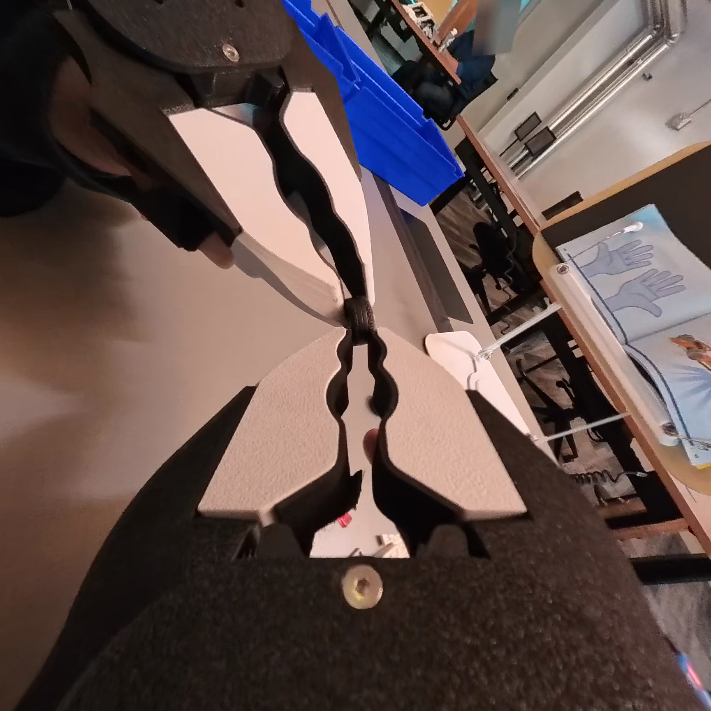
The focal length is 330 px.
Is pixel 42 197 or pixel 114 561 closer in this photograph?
pixel 114 561

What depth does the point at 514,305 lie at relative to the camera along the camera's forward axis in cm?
200.5

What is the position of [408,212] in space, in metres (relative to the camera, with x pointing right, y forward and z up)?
(0.108, 0.658, 0.288)

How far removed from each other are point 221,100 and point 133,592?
0.156 m

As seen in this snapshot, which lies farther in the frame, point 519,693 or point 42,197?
point 42,197

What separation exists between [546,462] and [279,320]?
254 millimetres

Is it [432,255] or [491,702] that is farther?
[432,255]

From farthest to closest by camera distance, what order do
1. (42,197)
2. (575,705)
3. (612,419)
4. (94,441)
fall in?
(612,419) > (42,197) > (94,441) > (575,705)

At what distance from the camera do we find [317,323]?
0.325m

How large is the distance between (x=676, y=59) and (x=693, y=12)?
1.541 ft

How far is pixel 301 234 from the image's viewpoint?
0.129 meters

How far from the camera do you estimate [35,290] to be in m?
0.189

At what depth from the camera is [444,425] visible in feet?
0.271

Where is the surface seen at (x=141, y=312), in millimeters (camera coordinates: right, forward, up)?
(-141, 221, 29)

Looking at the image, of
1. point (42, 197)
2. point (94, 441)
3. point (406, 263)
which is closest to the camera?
point (94, 441)

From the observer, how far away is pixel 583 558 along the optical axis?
0.184ft

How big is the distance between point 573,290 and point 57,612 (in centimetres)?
46.4

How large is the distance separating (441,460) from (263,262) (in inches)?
3.66

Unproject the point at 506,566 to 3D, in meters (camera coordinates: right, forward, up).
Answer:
(0.025, 0.055, -0.035)

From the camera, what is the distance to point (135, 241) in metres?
0.244

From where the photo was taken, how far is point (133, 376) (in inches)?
7.87

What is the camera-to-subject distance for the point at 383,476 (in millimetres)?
75

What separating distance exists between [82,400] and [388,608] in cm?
19.9
